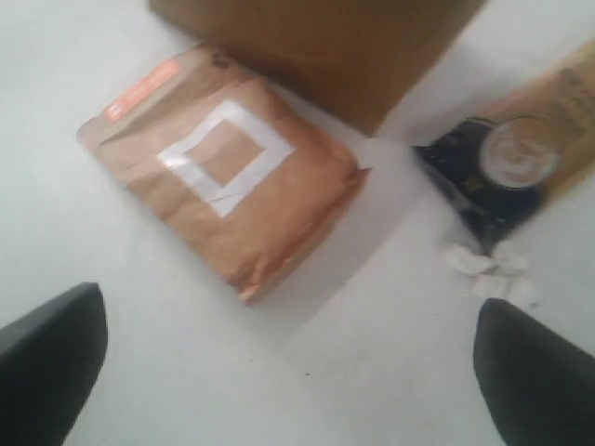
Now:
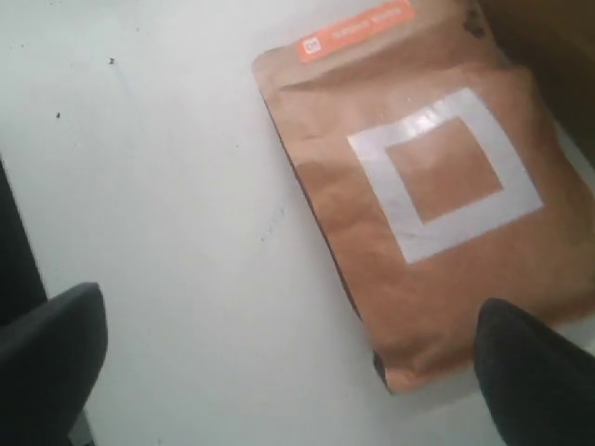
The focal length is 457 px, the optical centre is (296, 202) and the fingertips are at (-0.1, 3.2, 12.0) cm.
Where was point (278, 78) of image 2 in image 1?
[97, 138]
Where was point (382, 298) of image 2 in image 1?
[216, 247]
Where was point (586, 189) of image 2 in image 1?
[317, 129]
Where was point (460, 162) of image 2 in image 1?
[234, 143]
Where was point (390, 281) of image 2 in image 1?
[215, 234]
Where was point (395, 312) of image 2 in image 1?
[227, 252]
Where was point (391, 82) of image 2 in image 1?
[177, 113]
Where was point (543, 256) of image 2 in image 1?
[306, 179]
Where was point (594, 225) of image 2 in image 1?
[331, 149]
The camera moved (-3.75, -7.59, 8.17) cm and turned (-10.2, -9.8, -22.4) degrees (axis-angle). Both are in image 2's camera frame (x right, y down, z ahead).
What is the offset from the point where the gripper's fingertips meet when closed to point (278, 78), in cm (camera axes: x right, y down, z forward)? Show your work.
Same point in image 1: (97, 138)
Lens distortion: small
Corrected for the turn = (97, 138) rotated by (10.2, 9.8, 22.4) degrees = (229, 2)
Parallax in y = 2 − 78 = -76 px
Pixels from centre = 2 − 202 = -200 px
Depth = (focal length × move down − pixels from centre × move ahead) ÷ parallax = (457 × (-7.59) − (-200) × 8.17) ÷ (-76) = (-3468.63 − (-1634)) ÷ (-76) = -1834.63 ÷ (-76) = 24.1 cm
Right of the camera = (x − centre x) × depth ÷ focal length = (278 − 296) × 24.1 ÷ 457 = -0.9 cm
Down from the camera = (y − centre y) × depth ÷ focal length = (78 − 202) × 24.1 ÷ 457 = -6.5 cm
Offset = (right, down, depth) − fingertips = (-0.9, -6.5, 24.1) − (-0.1, 3.2, 12.0) = (-0.8, -9.7, 12.1) cm
Between the fingers? no
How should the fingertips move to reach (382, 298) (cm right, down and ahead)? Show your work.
Same point in image 1: (216, 247)
Lens distortion: small
Corrected for the turn = (216, 247) rotated by (10.2, 9.8, 22.4) degrees = (298, 149)
Parallax in y = 149 − 298 = -149 px
Pixels from centre = 149 − 202 = -53 px
Depth = (focal length × move down − pixels from centre × move ahead) ÷ parallax = (457 × (-7.59) − (-53) × 8.17) ÷ (-149) = (-3468.63 − (-433.01)) ÷ (-149) = -3035.62 ÷ (-149) = 20.4 cm
Right of the camera = (x − centre x) × depth ÷ focal length = (382 − 296) × 20.4 ÷ 457 = 3.8 cm
Down from the camera = (y − centre y) × depth ÷ focal length = (298 − 202) × 20.4 ÷ 457 = 4.3 cm
Offset = (right, down, depth) − fingertips = (3.8, 4.3, 20.4) − (-0.1, 3.2, 12.0) = (3.9, 1.1, 8.4) cm
Between the fingers? no
